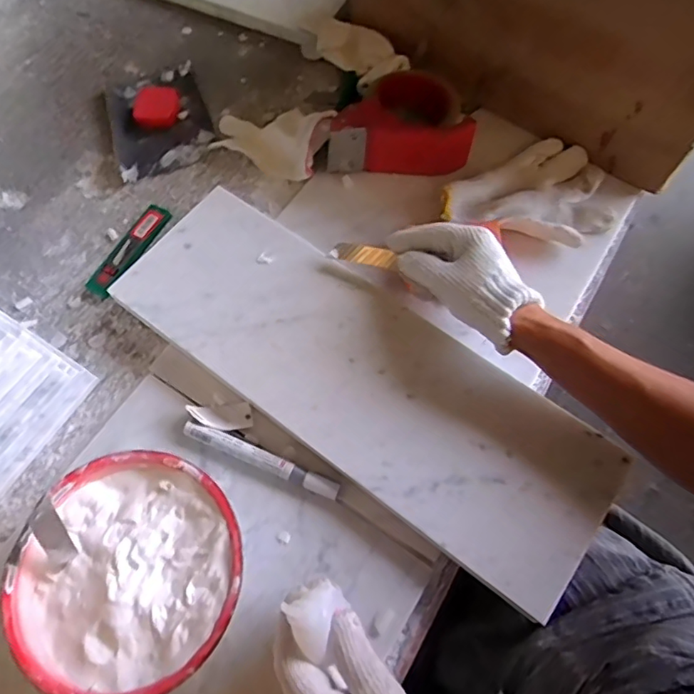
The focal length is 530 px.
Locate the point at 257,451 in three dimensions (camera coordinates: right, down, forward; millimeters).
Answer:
(-76, 88, 448)

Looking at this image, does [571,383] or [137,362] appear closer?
[571,383]

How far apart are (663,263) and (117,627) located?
144.1cm

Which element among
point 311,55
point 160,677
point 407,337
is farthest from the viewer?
point 311,55

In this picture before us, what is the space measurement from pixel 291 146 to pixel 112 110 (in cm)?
23.8

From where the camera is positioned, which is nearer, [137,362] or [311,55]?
[137,362]

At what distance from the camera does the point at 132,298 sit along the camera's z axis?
0.493 metres

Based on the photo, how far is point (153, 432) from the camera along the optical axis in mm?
469

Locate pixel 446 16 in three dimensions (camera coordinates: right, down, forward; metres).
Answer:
(0.101, -0.337, 0.540)

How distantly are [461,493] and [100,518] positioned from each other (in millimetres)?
282

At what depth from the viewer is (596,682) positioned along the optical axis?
36.6cm

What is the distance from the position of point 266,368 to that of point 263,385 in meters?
0.015

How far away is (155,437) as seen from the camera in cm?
46.7

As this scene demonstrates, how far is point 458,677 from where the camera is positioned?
45.3 centimetres

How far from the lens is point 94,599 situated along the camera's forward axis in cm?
37.8

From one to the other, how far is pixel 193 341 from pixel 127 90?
37.6 cm

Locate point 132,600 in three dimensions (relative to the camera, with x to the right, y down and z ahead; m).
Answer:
(-0.152, 0.180, 0.376)

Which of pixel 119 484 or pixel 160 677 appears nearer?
pixel 160 677

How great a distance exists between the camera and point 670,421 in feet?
1.242

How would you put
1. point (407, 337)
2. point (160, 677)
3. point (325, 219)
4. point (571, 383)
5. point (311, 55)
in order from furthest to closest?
point (311, 55) > point (325, 219) > point (407, 337) > point (571, 383) > point (160, 677)

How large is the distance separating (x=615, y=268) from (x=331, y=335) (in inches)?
45.17

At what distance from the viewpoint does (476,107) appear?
2.026 feet

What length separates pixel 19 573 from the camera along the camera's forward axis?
0.387m
